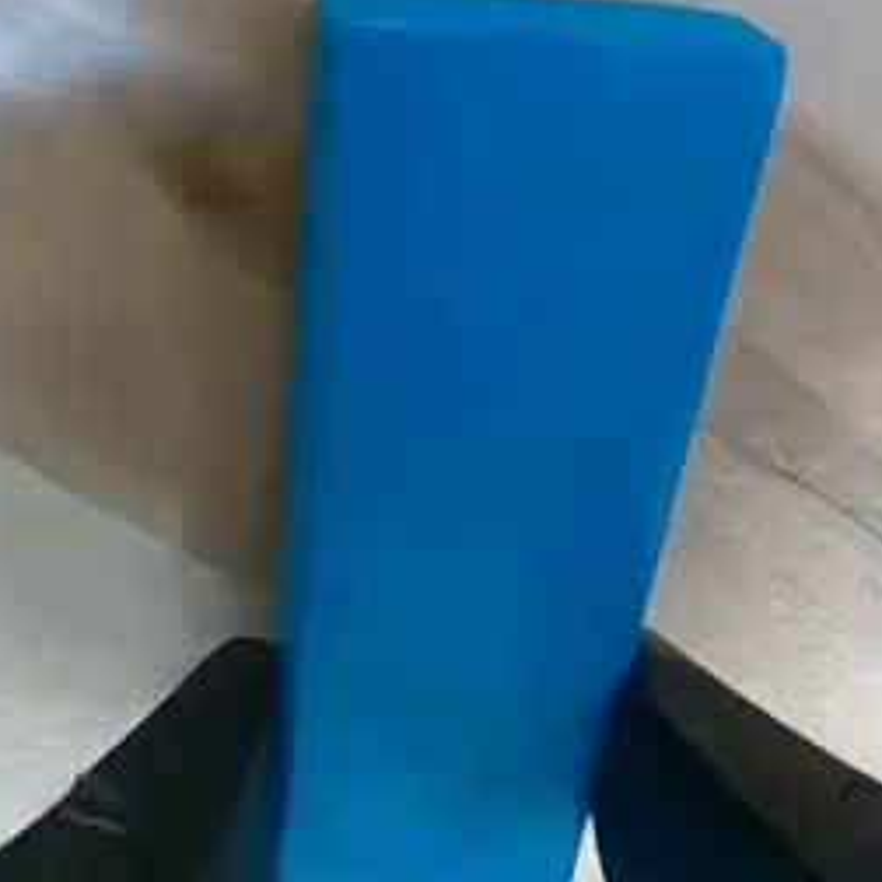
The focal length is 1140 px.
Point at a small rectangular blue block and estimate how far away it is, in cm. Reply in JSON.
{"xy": [540, 127], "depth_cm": 7.4}
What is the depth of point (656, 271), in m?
0.08
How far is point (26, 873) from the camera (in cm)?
6.3
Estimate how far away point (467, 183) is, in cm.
7.5
